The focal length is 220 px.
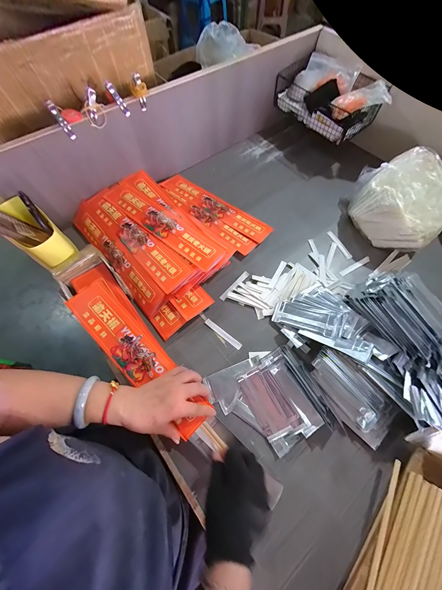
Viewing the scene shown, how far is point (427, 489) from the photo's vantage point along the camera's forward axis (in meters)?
0.334

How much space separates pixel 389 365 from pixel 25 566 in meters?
0.492

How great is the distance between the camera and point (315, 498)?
14.22 inches

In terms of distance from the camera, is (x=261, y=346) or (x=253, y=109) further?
(x=253, y=109)

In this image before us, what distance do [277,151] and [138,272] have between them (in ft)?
1.961

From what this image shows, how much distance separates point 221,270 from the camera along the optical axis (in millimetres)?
525

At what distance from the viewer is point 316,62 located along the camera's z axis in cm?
60.1

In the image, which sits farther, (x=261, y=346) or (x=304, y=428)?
(x=261, y=346)

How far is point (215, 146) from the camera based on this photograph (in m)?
0.683

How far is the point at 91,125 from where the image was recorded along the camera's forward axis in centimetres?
45.3

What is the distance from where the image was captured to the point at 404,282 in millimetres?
491

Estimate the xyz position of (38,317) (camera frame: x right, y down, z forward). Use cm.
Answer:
(-98.5, 12.0, 119.5)

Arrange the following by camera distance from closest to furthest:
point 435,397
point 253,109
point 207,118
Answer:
point 435,397
point 207,118
point 253,109

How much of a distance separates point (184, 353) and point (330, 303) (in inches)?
12.55

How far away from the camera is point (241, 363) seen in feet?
1.449

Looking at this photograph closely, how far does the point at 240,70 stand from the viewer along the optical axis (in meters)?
0.564

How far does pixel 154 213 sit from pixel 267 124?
21.73 inches

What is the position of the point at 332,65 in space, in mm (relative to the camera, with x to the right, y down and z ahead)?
(301, -621, 599)

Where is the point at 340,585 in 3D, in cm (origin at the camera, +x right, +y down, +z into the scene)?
(17.2, 41.6, 31.7)

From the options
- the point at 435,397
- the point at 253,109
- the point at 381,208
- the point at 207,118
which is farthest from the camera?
the point at 253,109

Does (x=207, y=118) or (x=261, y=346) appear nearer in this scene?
(x=261, y=346)

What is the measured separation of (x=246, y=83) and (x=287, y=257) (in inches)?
19.46

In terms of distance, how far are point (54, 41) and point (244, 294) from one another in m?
0.584
